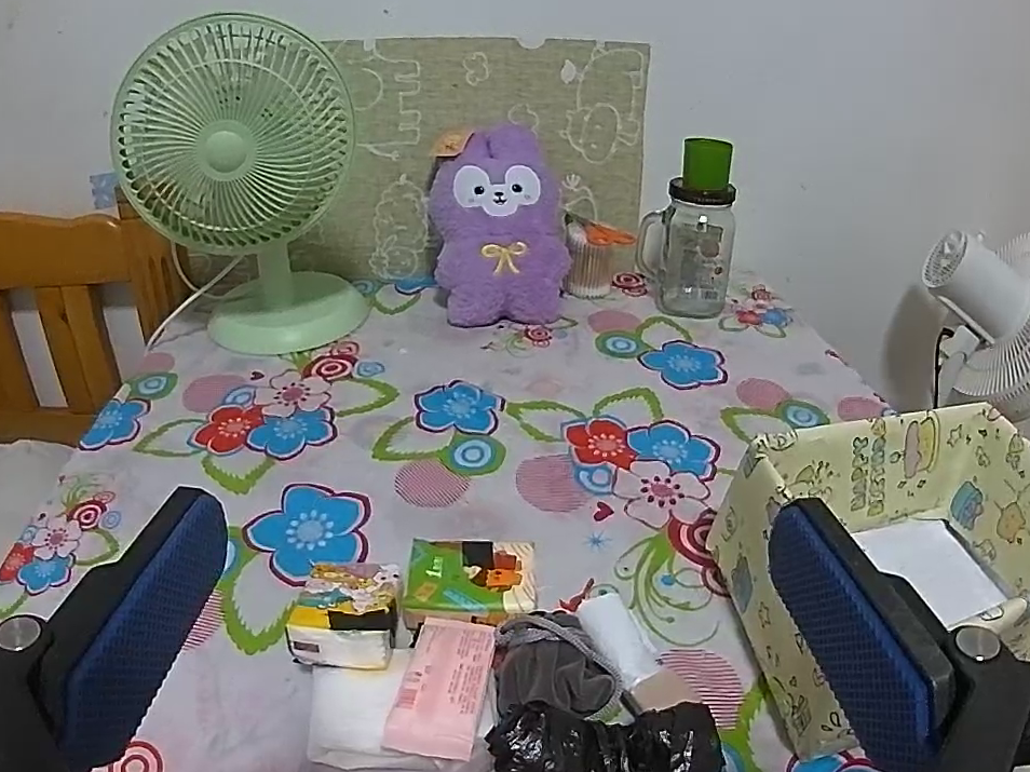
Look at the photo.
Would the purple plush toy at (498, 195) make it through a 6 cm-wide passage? no
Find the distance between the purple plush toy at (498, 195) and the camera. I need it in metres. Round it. 0.69
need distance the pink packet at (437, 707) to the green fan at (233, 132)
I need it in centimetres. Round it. 44
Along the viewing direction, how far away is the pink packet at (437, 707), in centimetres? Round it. 26
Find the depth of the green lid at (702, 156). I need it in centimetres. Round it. 65
